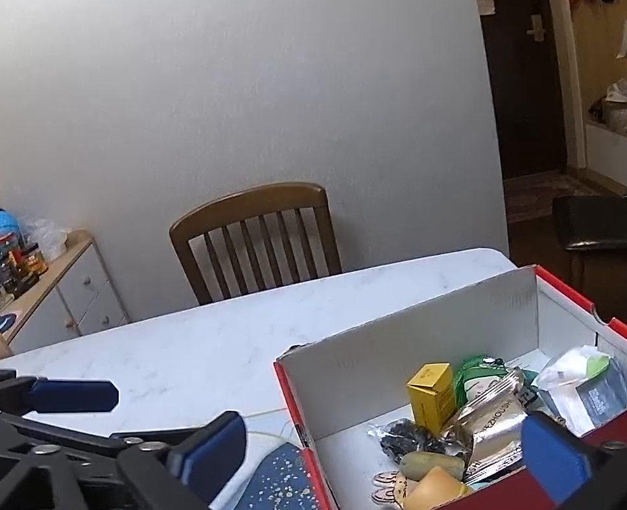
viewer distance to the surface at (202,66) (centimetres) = 128.0
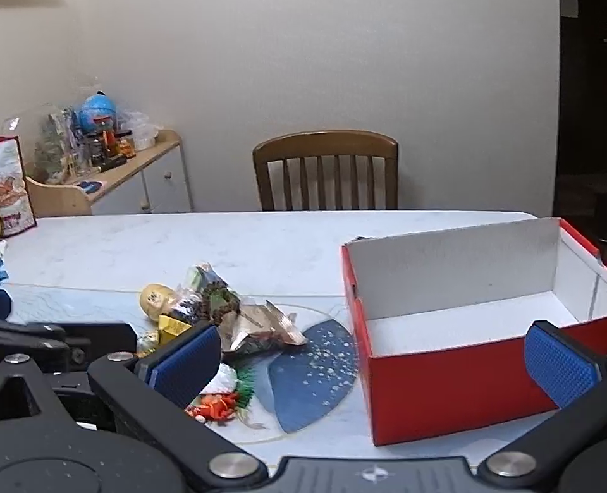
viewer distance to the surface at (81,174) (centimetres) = 130.6
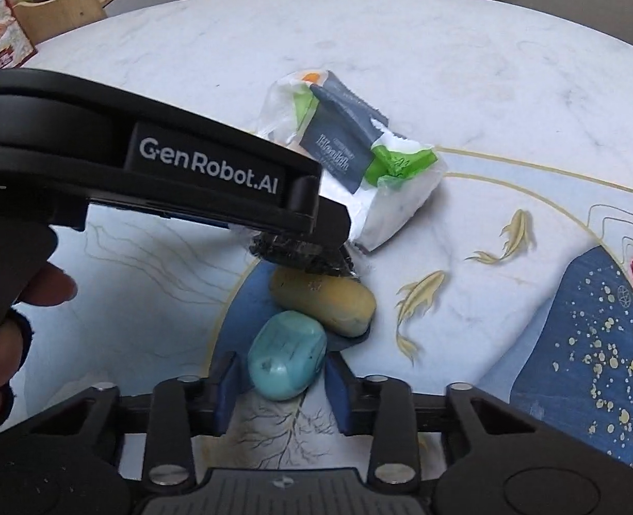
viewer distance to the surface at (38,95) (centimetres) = 5.0
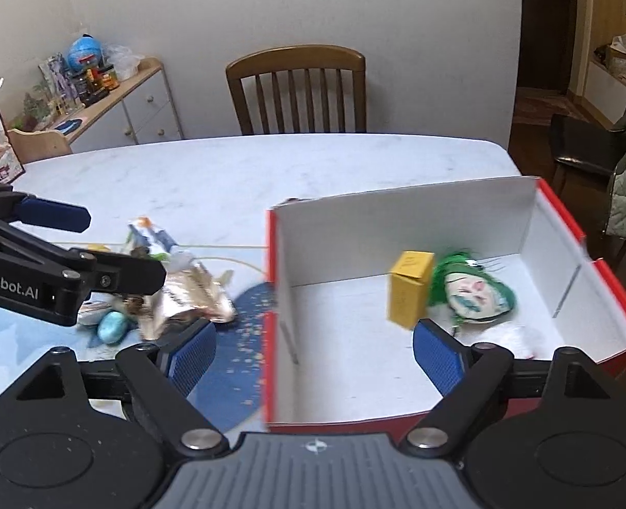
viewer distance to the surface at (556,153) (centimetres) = 112.3
